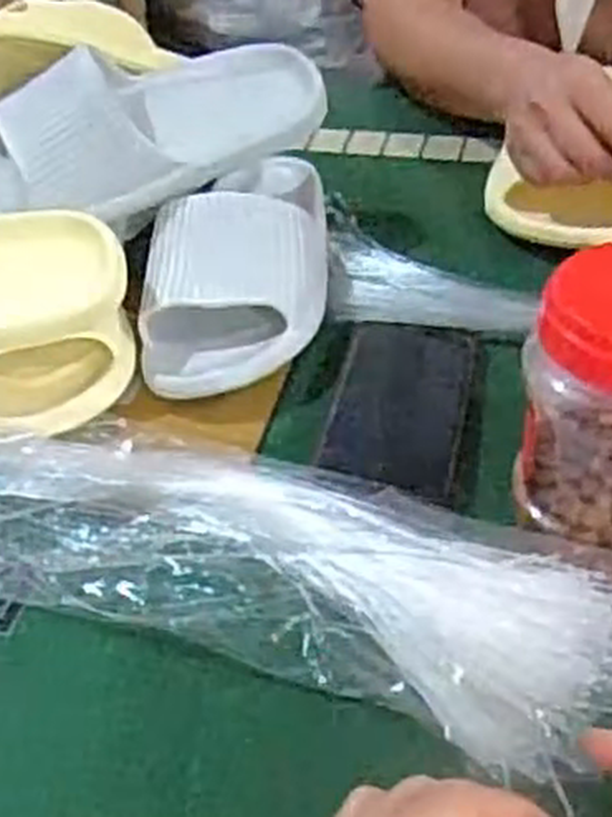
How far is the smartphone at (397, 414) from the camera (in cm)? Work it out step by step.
Edge pixels: (428, 328), (383, 483)
Real span across the line of sight ≈ 9.0 cm
Apparent span = sqrt((428 - 383)^2 + (483 - 328)^2) = 161 px
Focal length ≈ 1100 px
Distance from the camera = focal length * real span / apparent span = 1100 * 9.0 / 161 = 61.5 cm
